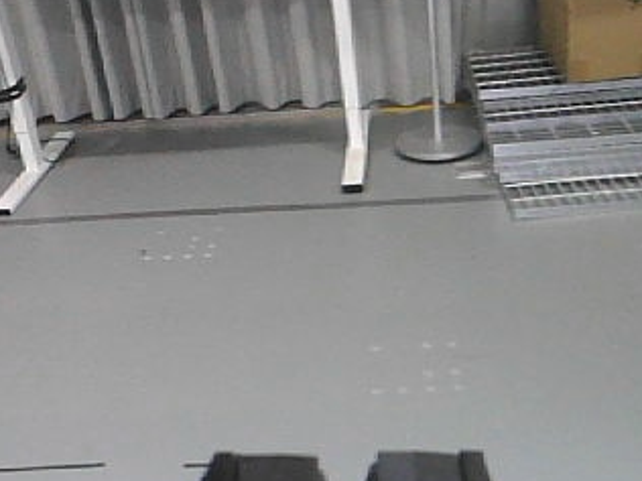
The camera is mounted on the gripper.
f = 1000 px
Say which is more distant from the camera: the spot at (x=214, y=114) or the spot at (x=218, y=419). The spot at (x=214, y=114)
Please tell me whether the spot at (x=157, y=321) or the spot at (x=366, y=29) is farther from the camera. The spot at (x=366, y=29)
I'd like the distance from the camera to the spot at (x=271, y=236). 8.5 ft
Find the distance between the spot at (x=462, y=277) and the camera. 7.5 ft
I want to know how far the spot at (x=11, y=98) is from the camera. 9.9 ft
